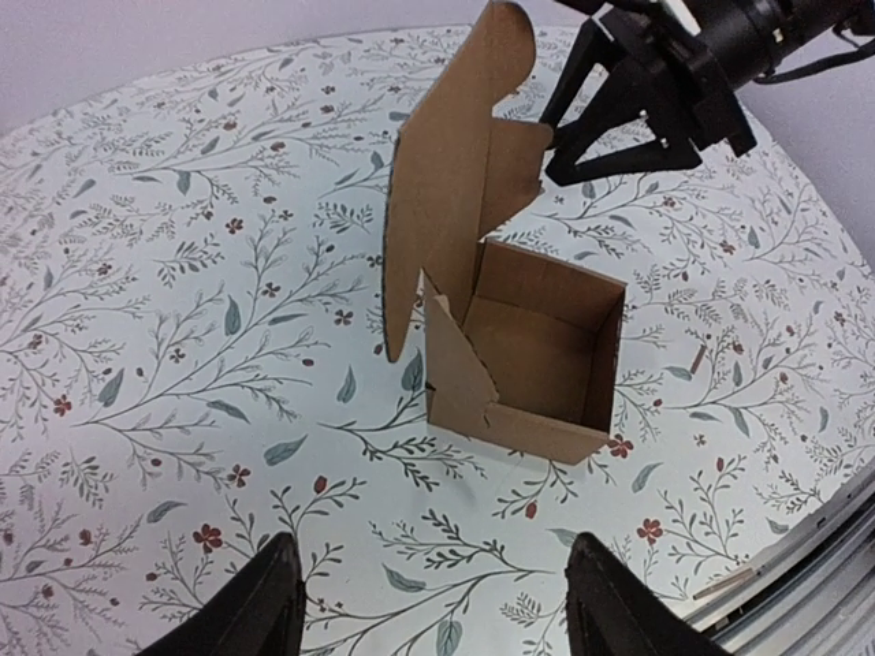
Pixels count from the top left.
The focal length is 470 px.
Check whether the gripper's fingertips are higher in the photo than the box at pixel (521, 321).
No.
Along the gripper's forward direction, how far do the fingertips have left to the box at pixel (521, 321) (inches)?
9.5 inches or so.
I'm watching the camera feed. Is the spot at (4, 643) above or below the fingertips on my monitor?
The spot at (4, 643) appears below the fingertips in the image.
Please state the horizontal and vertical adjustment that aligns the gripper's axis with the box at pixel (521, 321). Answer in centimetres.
Move the gripper 6.3 centimetres right and 5.4 centimetres down.
